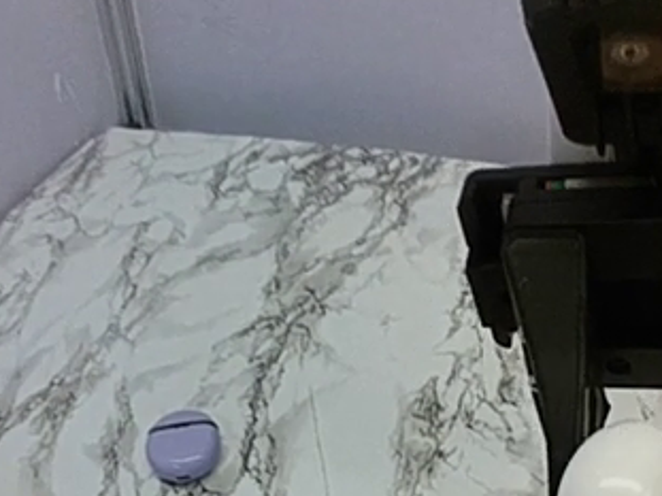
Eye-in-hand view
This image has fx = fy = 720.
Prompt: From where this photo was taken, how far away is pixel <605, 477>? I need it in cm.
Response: about 12.1 cm

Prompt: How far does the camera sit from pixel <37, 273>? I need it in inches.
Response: about 24.7 in

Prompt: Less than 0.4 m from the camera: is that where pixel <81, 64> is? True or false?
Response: false

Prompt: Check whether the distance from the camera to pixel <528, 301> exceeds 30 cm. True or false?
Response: false

